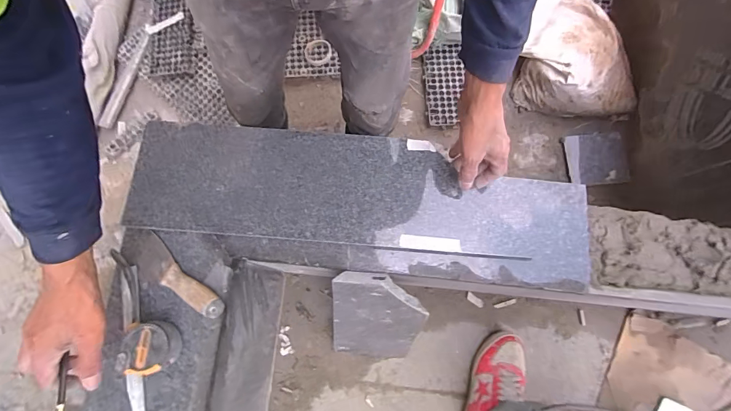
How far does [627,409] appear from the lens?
2.960ft

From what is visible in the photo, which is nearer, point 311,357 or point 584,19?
point 311,357

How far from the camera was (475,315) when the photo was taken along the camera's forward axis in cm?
94.3

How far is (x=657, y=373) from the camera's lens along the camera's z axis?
92.0 cm

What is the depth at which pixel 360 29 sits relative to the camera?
55.1 cm

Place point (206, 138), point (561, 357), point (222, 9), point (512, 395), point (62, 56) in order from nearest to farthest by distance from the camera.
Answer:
1. point (62, 56)
2. point (222, 9)
3. point (206, 138)
4. point (512, 395)
5. point (561, 357)

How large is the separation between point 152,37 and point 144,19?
220 mm

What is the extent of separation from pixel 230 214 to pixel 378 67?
334mm

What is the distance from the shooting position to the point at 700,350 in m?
0.924

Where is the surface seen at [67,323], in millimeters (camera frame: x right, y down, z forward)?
(-330, 131, 404)

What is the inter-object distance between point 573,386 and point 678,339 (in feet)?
0.961

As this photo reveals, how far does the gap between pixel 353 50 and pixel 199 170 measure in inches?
12.39

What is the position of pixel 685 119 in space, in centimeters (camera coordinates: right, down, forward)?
(88.5, -23.7, 101.0)

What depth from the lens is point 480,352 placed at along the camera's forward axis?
0.907 m

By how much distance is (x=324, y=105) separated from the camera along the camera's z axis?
1.305m

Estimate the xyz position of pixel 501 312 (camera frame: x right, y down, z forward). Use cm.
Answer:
(35.0, 27.7, 94.2)

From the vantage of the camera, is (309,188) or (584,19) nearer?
(309,188)

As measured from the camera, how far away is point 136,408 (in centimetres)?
51.9

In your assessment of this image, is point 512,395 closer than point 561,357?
Yes

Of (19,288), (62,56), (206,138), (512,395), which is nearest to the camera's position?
(62,56)

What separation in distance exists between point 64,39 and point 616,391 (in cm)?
122.8

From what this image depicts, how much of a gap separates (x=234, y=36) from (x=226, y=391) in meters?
0.567

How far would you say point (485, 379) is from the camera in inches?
34.18
